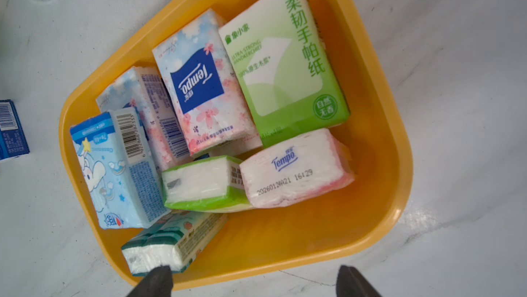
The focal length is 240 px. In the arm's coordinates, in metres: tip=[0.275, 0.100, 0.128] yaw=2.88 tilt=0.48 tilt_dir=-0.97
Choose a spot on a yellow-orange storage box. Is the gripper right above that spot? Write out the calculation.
Yellow-orange storage box: at (291, 244)
Going straight down, the gripper lands at: (307, 184)
Offset right in the picture ≈ -0.001 m
Offset up in the picture ≈ -0.021 m
Picture right, in the arm's axes = (cos(yaw), sin(yaw)) = (cos(2.88), sin(2.88)) = (-0.966, 0.259)
Picture up, in the arm's axes = (-sin(yaw), cos(yaw)) = (-0.259, -0.966)
Move = offset right × picture right + offset up × picture up = -0.001 × (-0.966, 0.259) + (-0.021) × (-0.259, -0.966) = (0.006, 0.020) m
New position = tip + move = (0.275, 0.100) + (0.006, 0.020) = (0.281, 0.120) m
Length of the move = √(0.006² + 0.020²) = 0.021 m
Lined up (within 0.02 m)? 0.021 ≥ 0.02, so no
